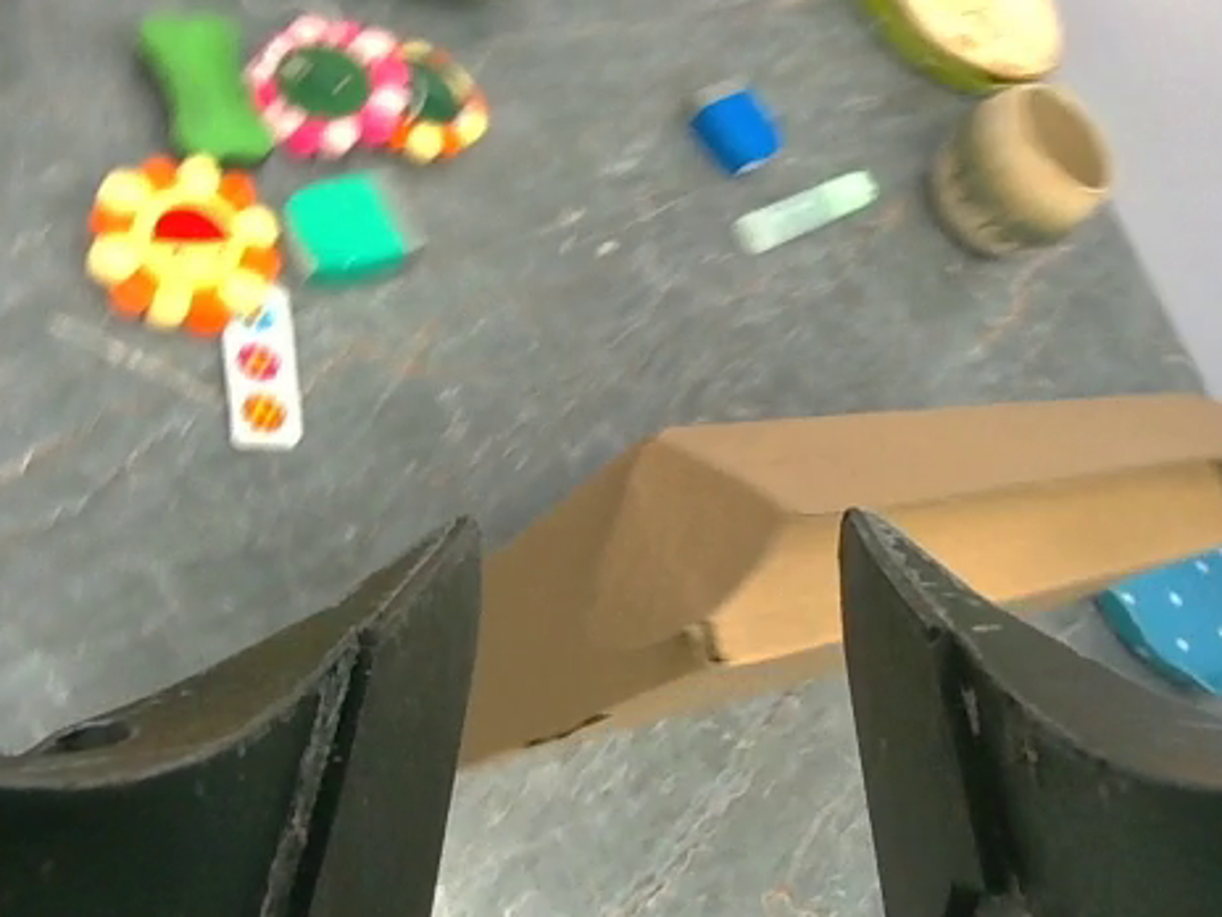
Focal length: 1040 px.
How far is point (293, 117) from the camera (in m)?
0.449
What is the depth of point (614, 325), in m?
0.512
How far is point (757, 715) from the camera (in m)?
0.461
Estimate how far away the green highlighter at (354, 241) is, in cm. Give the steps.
Real span ~ 4.7 cm
Opposite edges: (343, 174), (361, 281)
Apparent span = sqrt((361 - 343)**2 + (281 - 174)**2) = 109 px
Distance = focal length * real span / apparent span = 1040 * 4.7 / 109 = 44.8 cm
